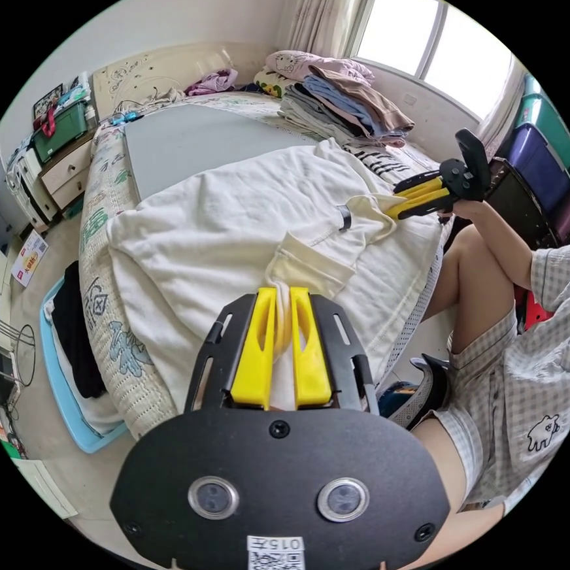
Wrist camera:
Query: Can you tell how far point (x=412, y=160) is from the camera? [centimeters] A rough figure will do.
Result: 68cm
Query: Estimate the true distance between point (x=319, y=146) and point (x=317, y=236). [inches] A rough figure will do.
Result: 13in
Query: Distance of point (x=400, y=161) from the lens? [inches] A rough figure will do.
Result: 24in
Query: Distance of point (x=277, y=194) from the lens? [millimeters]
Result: 289mm
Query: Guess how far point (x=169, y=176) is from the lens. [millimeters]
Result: 296mm
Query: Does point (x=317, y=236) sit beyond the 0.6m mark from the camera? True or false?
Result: False
